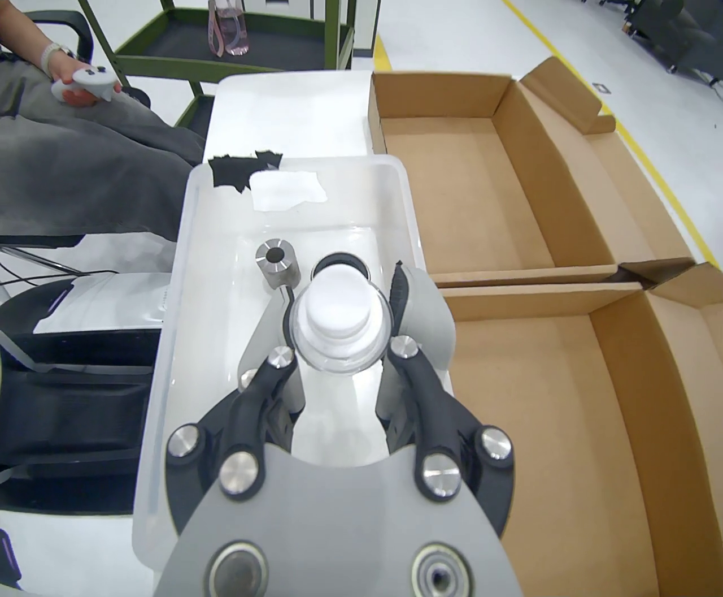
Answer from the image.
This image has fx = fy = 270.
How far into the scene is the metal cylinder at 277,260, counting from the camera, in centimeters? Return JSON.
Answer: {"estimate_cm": 27.4}
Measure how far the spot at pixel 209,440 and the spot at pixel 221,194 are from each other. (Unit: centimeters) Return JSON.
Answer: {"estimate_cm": 25.7}
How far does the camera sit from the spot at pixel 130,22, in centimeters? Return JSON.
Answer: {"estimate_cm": 163.3}
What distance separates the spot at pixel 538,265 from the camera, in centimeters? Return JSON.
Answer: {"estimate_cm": 32.2}
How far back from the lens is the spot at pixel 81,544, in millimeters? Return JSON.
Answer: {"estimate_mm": 354}
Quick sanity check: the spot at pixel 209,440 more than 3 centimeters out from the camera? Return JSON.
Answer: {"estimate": true}
